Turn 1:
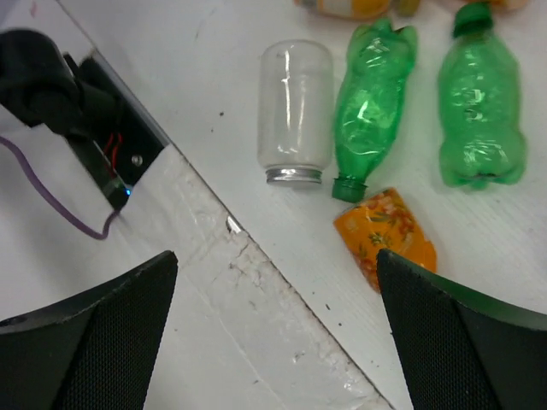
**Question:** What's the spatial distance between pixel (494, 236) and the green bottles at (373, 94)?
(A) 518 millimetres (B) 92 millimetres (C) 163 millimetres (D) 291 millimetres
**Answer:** (C)

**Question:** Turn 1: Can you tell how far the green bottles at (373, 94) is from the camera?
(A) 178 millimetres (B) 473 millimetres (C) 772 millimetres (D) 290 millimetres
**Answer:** (D)

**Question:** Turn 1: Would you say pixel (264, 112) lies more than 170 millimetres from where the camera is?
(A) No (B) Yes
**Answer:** (B)

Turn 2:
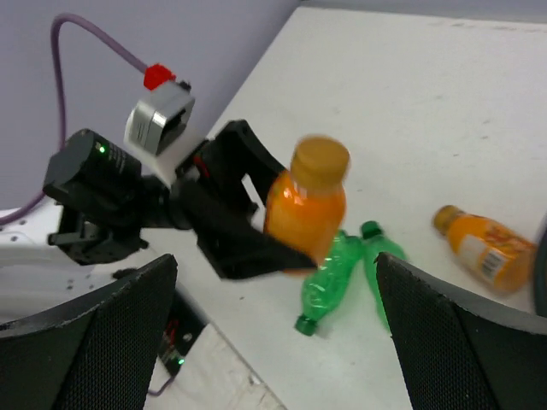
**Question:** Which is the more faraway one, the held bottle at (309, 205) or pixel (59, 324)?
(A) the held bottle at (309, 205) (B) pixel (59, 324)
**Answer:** (A)

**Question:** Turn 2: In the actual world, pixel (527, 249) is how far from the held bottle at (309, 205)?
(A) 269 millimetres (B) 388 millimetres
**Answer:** (A)

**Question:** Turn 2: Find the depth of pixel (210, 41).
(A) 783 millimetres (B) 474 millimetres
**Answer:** (A)

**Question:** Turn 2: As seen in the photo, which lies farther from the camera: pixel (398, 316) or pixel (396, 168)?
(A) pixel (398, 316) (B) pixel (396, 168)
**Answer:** (B)

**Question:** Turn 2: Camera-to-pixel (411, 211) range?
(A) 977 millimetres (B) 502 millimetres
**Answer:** (B)

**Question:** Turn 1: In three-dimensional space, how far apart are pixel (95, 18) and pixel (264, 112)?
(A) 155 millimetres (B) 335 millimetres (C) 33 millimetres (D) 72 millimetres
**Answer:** (B)

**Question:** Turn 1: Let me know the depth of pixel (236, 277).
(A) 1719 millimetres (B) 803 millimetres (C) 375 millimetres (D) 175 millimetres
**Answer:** (C)

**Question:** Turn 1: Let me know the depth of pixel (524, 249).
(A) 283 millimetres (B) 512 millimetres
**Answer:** (A)

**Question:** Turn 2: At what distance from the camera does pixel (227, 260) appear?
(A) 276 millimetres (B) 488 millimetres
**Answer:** (A)

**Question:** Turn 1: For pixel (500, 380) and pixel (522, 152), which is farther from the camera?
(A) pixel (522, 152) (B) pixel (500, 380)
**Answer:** (A)

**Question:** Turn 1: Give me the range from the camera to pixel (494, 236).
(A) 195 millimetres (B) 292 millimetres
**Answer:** (B)

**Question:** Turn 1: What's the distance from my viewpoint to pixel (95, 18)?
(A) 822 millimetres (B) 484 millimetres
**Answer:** (B)

